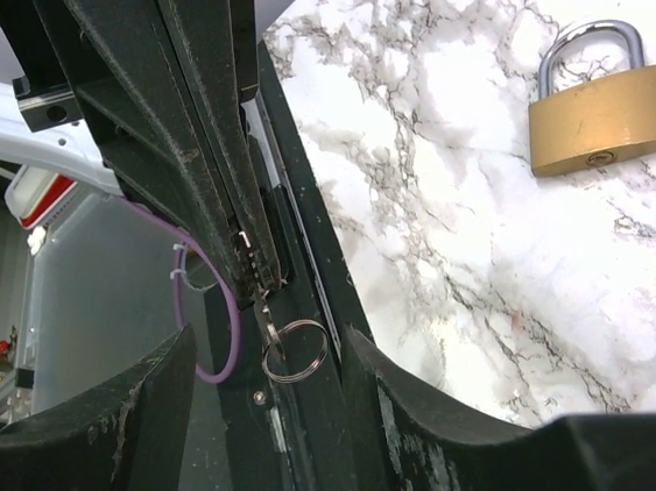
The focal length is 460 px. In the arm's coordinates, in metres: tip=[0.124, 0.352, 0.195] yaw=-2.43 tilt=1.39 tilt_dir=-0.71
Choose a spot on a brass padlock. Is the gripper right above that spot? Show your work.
Brass padlock: pixel (598, 122)
Where the gripper would land: (464, 417)
Gap right in the image ≈ 0.114 m
Gap up in the image ≈ 0.147 m
Image right, in the arm's axes = (cos(yaw), sin(yaw)) = (cos(-2.43), sin(-2.43)) = (-0.757, -0.653)
Image up, in the arm's axes = (-sin(yaw), cos(yaw)) = (0.653, -0.757)
Move = gap right × image right + gap up × image up = 0.114 × (-0.757, -0.653) + 0.147 × (0.653, -0.757) = (0.010, -0.186) m
Target = tip + move = (0.124, 0.352) + (0.010, -0.186) = (0.134, 0.166) m
Distance to move = √(0.010² + (-0.186)²) = 0.186 m
Lined up (within 0.02 m)? 0.186 ≥ 0.02, so no
